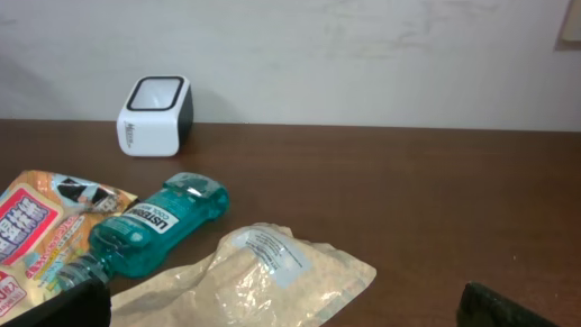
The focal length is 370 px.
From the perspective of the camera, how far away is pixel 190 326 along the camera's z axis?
239 millimetres

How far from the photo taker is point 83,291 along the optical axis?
3.25 inches

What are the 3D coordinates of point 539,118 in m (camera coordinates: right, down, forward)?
(0.398, -0.072, 0.586)

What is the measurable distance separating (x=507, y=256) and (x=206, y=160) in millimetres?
385

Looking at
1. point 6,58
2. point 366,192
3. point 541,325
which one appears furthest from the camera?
point 6,58

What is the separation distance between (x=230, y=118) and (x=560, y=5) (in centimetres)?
51.1

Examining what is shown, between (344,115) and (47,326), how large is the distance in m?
0.575

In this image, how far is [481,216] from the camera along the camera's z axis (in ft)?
1.324

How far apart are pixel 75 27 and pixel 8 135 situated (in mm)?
225

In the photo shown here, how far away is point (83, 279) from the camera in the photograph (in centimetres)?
29.4

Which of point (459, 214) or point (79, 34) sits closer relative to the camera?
point (459, 214)

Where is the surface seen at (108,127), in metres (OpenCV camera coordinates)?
(-0.324, -0.064, 0.639)

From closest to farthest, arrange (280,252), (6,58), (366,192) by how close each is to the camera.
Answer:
(280,252) → (366,192) → (6,58)

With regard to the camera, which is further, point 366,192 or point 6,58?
point 6,58

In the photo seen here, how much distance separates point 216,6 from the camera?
0.547m

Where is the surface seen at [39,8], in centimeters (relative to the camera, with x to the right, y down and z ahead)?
(-40.3, -25.0, 57.4)

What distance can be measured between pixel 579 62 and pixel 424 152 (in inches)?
10.30

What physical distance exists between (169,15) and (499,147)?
54.0 cm

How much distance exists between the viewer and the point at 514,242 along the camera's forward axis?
366 millimetres

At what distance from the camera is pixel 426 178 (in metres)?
0.474

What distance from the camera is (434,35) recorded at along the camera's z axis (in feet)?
1.767

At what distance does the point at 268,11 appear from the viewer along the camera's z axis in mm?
544

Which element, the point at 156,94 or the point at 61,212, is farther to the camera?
the point at 156,94
